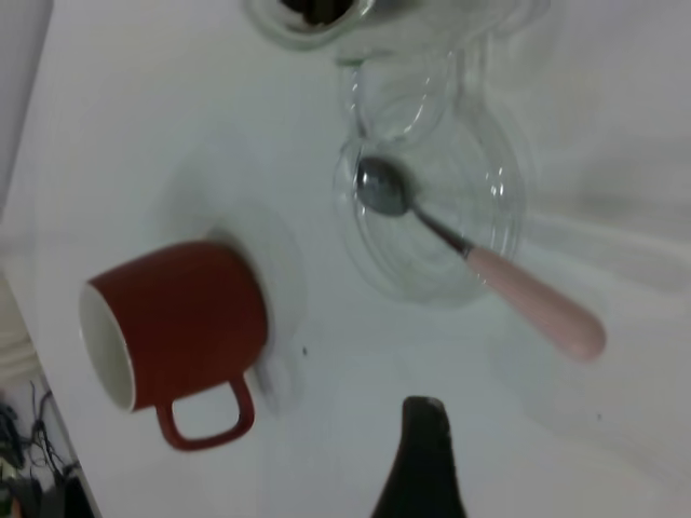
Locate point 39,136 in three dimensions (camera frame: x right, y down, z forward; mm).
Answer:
(-290, -124, 640)

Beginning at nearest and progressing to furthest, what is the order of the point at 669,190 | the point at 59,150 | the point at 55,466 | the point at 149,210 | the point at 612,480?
1. the point at 669,190
2. the point at 612,480
3. the point at 149,210
4. the point at 59,150
5. the point at 55,466

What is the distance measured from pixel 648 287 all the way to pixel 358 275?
0.463 ft

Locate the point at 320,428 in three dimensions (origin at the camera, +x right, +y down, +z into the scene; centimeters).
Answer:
(-1.2, 9.7, 38.7)

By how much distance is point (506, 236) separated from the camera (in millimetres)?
247

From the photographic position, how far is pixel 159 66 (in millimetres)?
419

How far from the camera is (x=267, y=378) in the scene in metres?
0.421

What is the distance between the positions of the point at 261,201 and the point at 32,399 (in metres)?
1.221

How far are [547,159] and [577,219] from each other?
2.3 cm

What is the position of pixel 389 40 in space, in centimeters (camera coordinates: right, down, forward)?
(2.0, -9.1, 26.6)

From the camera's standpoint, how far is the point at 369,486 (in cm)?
36.3

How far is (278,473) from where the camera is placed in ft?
1.463

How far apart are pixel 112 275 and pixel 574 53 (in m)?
0.268

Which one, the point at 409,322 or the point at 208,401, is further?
the point at 208,401

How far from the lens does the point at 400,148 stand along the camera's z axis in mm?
276

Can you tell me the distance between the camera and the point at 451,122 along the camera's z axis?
253mm

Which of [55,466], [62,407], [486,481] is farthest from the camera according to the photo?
[55,466]

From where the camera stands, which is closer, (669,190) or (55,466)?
(669,190)

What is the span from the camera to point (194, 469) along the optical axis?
56.9 centimetres

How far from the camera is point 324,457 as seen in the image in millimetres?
392

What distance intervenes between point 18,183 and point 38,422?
83.0 cm

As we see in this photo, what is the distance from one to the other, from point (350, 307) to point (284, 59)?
126 millimetres
